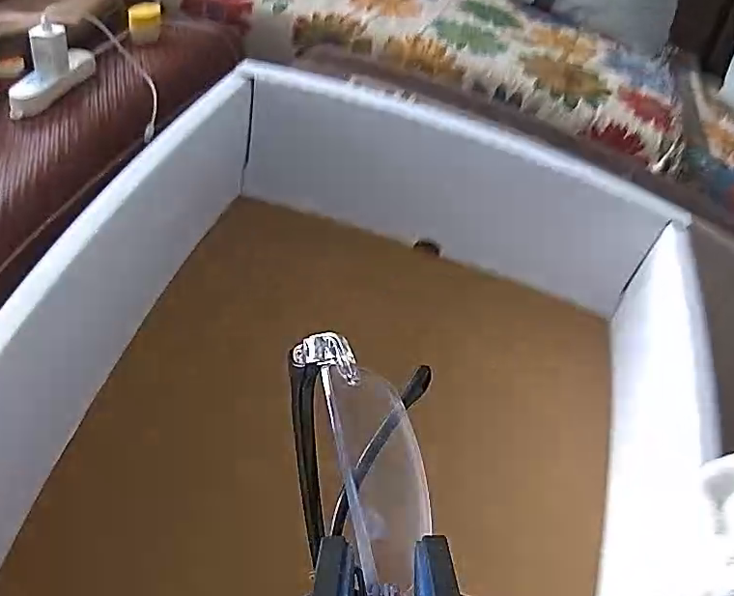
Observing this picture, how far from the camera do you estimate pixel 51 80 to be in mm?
618

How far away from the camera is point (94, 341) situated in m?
0.28

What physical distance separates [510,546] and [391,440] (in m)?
0.20

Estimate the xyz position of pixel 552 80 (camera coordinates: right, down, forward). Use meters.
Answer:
(0.296, -0.364, 0.897)

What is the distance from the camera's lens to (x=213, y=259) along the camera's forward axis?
386 mm

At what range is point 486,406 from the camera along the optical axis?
1.132 ft

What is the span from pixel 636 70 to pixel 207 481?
3.715 ft

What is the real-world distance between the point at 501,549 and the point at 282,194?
0.933 feet

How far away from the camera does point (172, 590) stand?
241mm

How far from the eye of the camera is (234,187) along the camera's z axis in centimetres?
41.9

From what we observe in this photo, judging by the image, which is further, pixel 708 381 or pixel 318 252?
pixel 318 252

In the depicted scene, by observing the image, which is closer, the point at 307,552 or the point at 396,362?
the point at 307,552

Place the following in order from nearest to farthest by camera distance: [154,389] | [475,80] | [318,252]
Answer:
[154,389], [318,252], [475,80]

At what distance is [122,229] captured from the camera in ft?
0.92

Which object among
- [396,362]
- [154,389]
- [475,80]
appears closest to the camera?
[154,389]

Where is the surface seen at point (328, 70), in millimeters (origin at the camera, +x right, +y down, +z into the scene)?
(-41, -249, 615)

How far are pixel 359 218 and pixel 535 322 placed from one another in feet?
0.47

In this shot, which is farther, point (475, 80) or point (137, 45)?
point (475, 80)

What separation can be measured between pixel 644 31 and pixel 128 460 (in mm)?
1303

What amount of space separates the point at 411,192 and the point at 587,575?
0.871ft

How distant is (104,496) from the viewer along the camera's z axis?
0.869ft

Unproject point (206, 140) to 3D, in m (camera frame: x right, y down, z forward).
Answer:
(-0.096, -0.098, 0.345)

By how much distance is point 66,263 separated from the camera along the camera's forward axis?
240 millimetres
